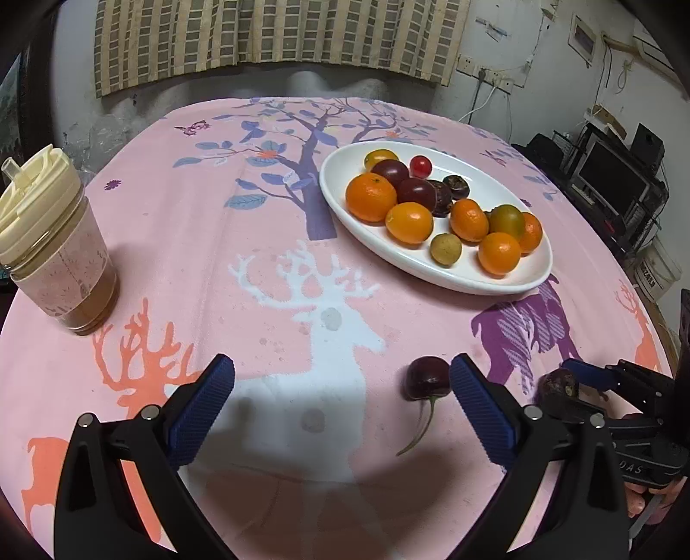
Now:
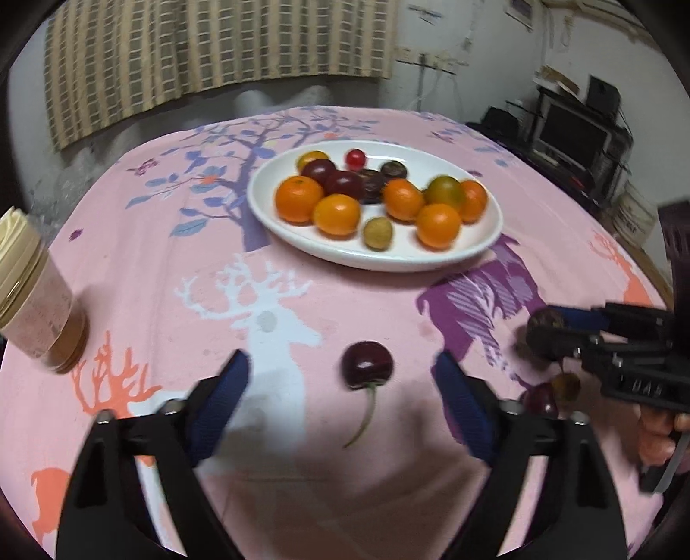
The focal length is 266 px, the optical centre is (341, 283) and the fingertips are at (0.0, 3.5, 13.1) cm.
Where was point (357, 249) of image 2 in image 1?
[424, 260]
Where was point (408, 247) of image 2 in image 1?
[469, 268]
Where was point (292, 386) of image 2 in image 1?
[353, 390]
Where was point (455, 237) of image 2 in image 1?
[513, 268]
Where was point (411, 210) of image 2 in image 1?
[476, 232]
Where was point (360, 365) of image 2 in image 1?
[428, 380]
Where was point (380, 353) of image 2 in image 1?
[444, 370]
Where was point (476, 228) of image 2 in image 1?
[530, 262]
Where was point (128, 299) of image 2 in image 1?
[172, 267]
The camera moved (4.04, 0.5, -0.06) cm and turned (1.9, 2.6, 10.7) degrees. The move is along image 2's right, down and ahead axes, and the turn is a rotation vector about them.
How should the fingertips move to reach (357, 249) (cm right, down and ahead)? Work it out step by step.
Same point in image 1: (424, 260)
Lens distortion: small
With the camera's turn undone = (424, 260) rotated by (-1.9, -2.6, -10.7) degrees = (406, 255)
Parallax in x = 406 - 357 = 49 px
Pixels from centre = 406 - 341 = 65 px
Depth = (focal length * move right - pixels from centre * move ahead) / parallax = (266 * 4.04 - 65 * (-0.06)) / 49 = (1074.64 - (-3.9)) / 49 = 1078.54 / 49 = 22.0 cm
Right of the camera = (x - centre x) * depth / focal length = (357 - 341) * 22.0 / 266 = 1.3 cm
Down from the camera = (y - centre y) * depth / focal length = (249 - 283) * 22.0 / 266 = -2.8 cm
Offset = (right, down, depth) - fingertips = (1.3, -2.8, 22.0) - (0.0, 3.5, 13.1) = (1.3, -6.3, 8.9) cm
Between the fingers? no
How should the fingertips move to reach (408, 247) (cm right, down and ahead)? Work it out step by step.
Same point in image 1: (469, 268)
Lens distortion: too large to triangulate
Estimated depth ≈ 21.8 cm
Right of the camera = (x - centre x) * depth / focal length = (408 - 341) * 21.8 / 266 = 5.5 cm
Down from the camera = (y - centre y) * depth / focal length = (247 - 283) * 21.8 / 266 = -3.0 cm
Offset = (right, down, depth) - fingertips = (5.5, -3.0, 21.8) - (0.0, 3.5, 13.1) = (5.5, -6.5, 8.7) cm
Between the fingers? no
